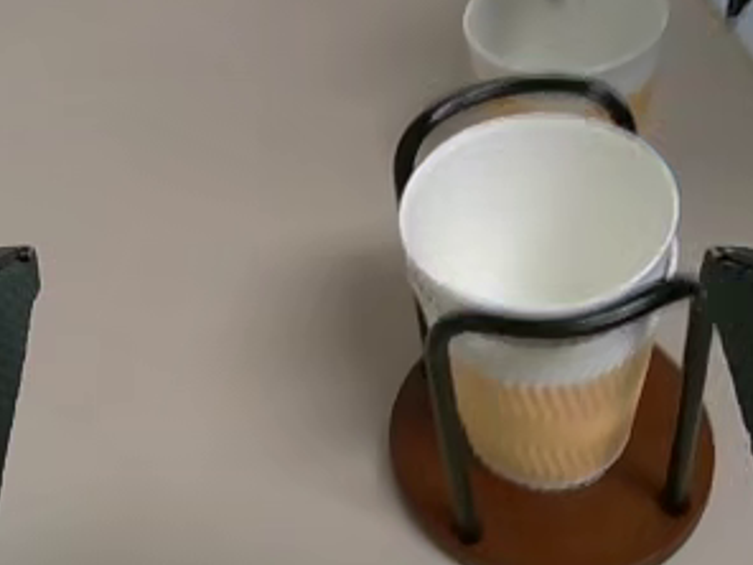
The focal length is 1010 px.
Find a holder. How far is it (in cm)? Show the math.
Position in the image: (634, 525)
Edge pixels: (396, 465), (706, 422)
Size in pixels = sqrt((706 - 396)^2 + (465 - 422)^2) = 313 px
True size ≈ 9.7 cm
Depth = focal length * true size / size in pixels = 1010 * 9.7 / 313 = 31.3 cm
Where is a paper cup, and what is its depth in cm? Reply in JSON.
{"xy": [540, 215], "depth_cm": 28.4}
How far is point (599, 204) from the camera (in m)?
0.274
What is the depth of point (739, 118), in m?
0.408
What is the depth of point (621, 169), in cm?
27.0
